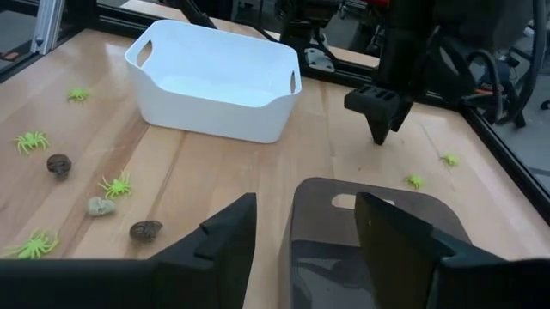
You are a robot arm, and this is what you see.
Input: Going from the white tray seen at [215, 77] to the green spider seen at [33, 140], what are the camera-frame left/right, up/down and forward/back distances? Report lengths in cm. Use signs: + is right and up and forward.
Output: [-15.9, -10.3, -13.8]
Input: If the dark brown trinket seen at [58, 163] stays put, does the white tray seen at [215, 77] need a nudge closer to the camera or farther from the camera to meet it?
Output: closer
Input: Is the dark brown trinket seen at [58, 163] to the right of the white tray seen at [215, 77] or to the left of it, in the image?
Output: left
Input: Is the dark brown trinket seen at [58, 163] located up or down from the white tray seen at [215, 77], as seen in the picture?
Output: down
